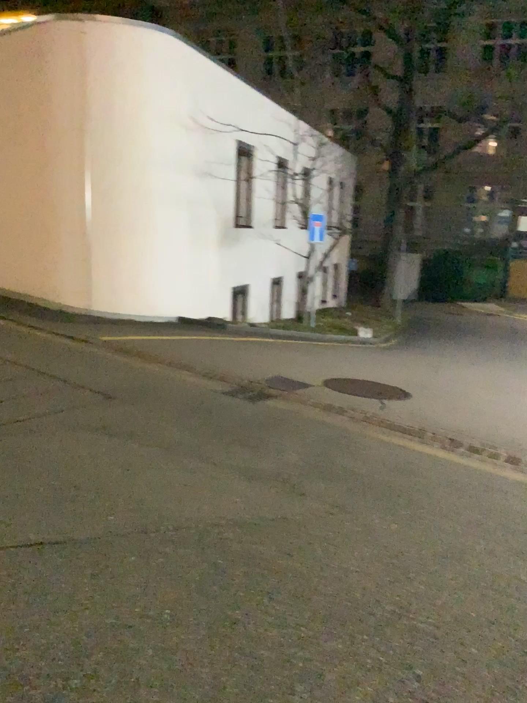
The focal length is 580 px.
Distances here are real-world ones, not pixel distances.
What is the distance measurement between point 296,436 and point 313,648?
2.49m

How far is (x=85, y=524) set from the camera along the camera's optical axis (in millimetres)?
3123

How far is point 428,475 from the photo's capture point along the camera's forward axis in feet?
13.8

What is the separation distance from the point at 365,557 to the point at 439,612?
487mm

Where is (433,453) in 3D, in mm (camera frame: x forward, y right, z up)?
(4645, 1362, -869)

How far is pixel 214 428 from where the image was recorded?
482 centimetres

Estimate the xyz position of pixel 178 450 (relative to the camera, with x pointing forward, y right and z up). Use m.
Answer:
(4.29, -0.62, -0.78)

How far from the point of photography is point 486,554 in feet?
10.4

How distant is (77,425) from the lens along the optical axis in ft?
15.0

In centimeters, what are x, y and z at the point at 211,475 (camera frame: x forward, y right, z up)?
(391, -34, -88)

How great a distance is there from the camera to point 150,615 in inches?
96.9

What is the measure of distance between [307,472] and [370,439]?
97 cm

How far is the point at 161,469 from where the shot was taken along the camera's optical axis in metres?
3.93

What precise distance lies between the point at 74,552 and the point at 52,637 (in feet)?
1.95

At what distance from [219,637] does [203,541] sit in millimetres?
729

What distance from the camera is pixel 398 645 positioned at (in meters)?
2.42

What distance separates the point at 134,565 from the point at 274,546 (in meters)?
0.73

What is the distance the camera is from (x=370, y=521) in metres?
3.43
